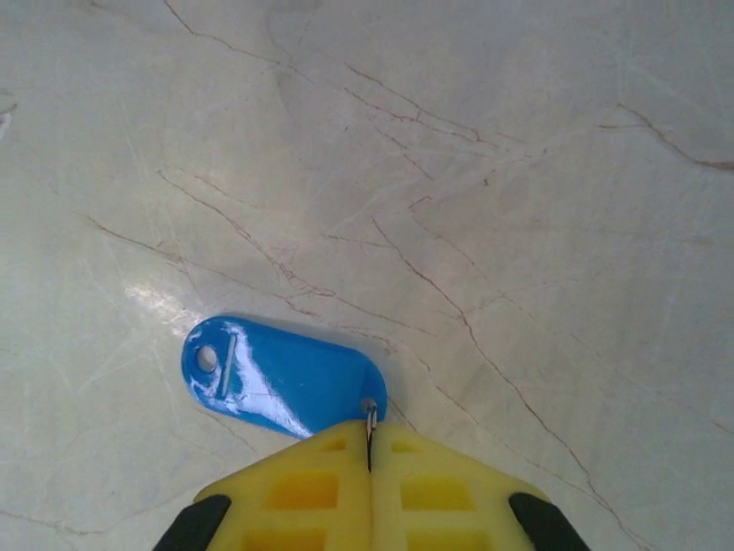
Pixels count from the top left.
Q1. What's the length of the vector from the point at column 632, row 333 to the point at column 563, row 177 (cm)? A rough figure will do.
A1. 3 cm

Q2. I need to know: is the point at column 672, row 377 over 7 cm from the camera?
A2. yes

Q3. Estimate depth: the point at column 728, row 258. Report lengths in cm. A rough figure will do.
A3. 9 cm

Q4. If I drew a straight line from the point at column 500, row 288 to the point at column 679, row 297, how long would it be (cm)? A rough figure will do.
A4. 3 cm

